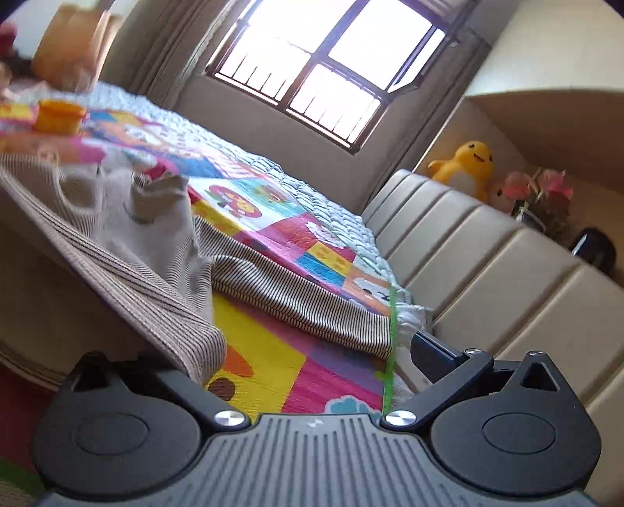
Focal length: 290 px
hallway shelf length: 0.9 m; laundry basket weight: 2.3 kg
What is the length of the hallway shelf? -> The hallway shelf is 0.9 m long.
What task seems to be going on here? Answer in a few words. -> Handling or folding a garment
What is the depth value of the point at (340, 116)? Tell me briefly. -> Approximately 228.8 centimetres.
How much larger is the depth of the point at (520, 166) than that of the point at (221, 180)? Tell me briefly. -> Something like 84.1 centimetres.
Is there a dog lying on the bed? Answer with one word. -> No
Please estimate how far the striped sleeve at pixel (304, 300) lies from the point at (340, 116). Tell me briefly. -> Estimated: 235.1 centimetres.
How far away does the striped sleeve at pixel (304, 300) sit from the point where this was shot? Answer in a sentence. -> It's roughly 37.3 centimetres from the lens.
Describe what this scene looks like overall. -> A striped long-sleeved garment lies on a colorful patterned mat spread over a bed, with a black and grey gripper in the foreground. A beige padded headboard runs along the right, with a yellow plush toy and pink flowers beside it. A barred window with grey curtains lets in bright light at the back.
